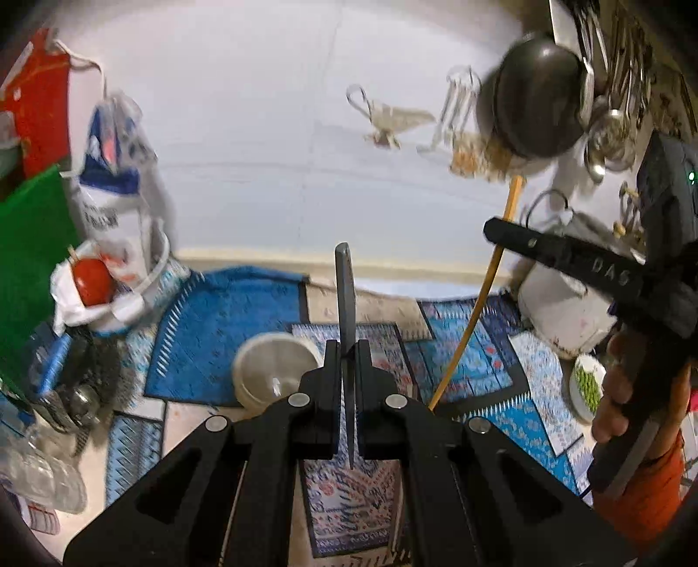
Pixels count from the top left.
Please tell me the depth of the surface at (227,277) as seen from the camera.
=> 42.4 cm
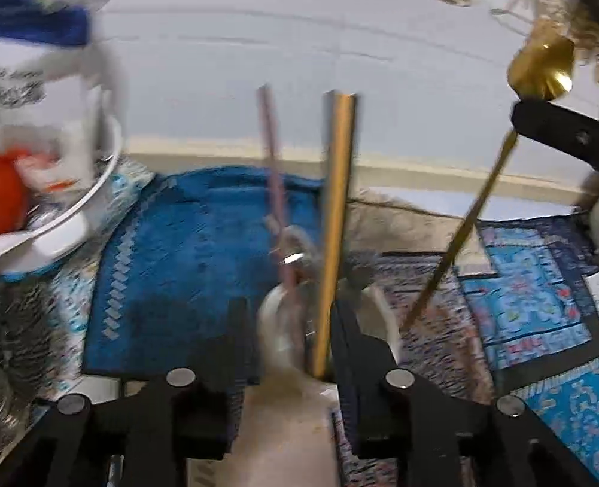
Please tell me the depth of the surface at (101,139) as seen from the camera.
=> 29.4 cm
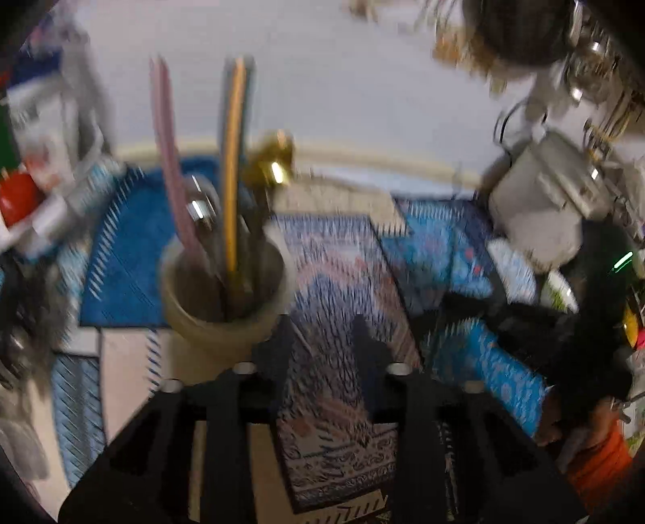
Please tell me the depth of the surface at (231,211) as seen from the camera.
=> 16.3 cm
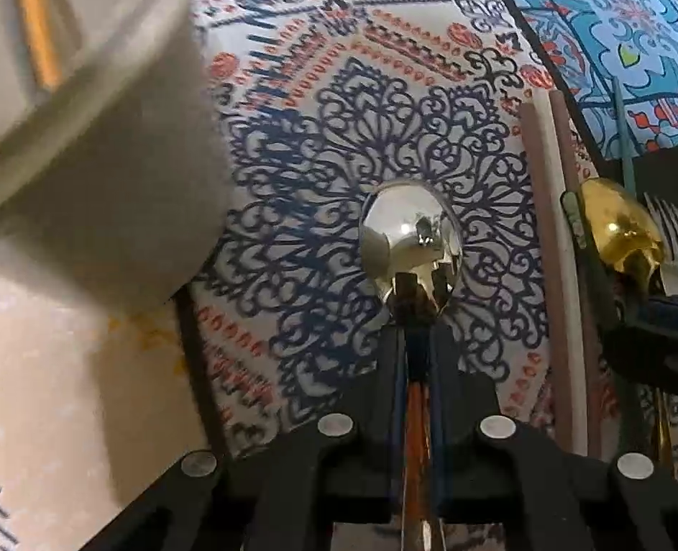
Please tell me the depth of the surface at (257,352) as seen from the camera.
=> 13.7 cm
